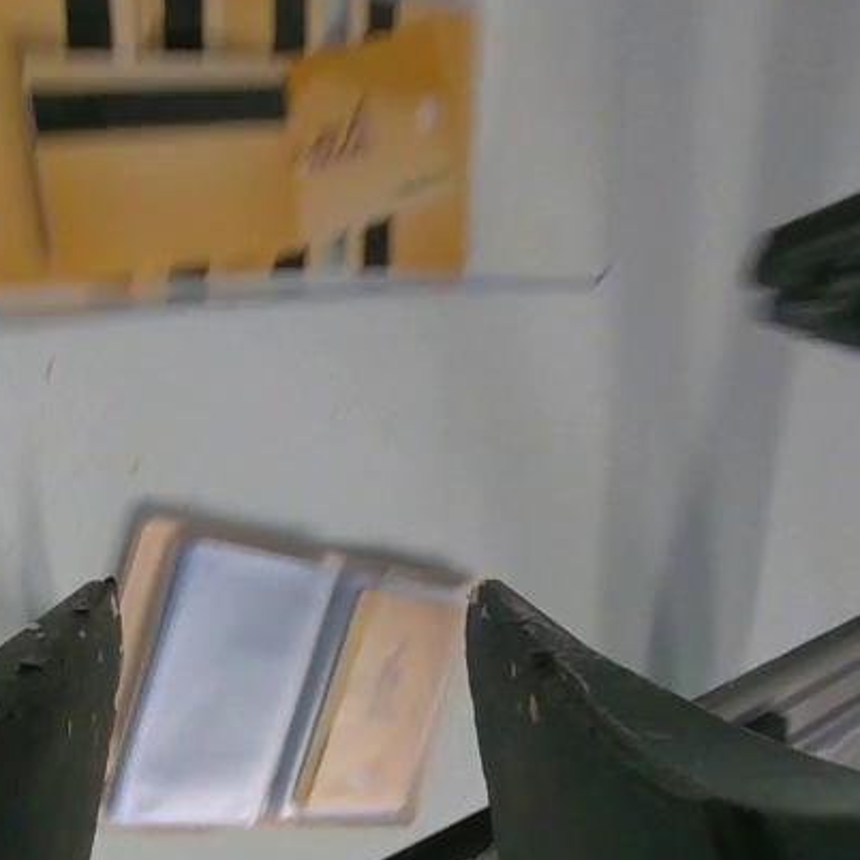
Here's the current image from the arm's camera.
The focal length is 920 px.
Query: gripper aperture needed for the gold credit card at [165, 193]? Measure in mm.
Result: 55 millimetres.
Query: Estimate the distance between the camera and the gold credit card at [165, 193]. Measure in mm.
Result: 251 millimetres.
